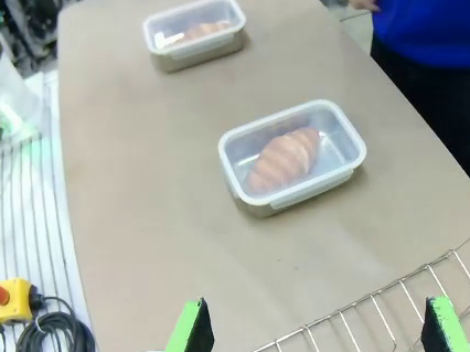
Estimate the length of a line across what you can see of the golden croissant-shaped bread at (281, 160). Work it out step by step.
Actual size ≈ 11.3 cm
Edges: (249, 174), (318, 146)
Apparent size = sqrt((318 - 249)^2 + (174 - 146)^2) = 74 px
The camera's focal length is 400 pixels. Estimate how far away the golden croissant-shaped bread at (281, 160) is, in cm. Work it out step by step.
Distance from the camera = focal length * actual size / apparent size = 400 * 11.3 / 74 = 61.1 cm
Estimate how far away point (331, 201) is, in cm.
57.1
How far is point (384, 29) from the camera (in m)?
0.68
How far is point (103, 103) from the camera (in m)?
0.69
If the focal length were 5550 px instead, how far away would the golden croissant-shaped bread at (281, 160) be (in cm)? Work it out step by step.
Distance from the camera = focal length * actual size / apparent size = 5550 * 11.3 / 74 = 847.5 cm
